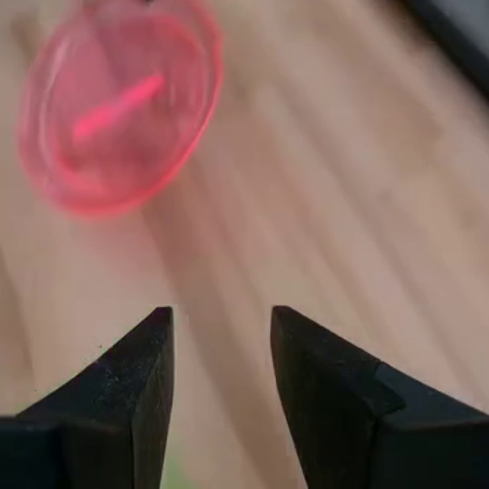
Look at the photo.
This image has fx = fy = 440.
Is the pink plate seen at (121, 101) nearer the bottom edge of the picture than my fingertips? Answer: No.
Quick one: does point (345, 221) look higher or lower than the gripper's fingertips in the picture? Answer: Point (345, 221) is higher in the picture.
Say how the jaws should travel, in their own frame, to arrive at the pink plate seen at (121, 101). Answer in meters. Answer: 0.07m to the left, 0.04m up and 0.30m forward to get there.
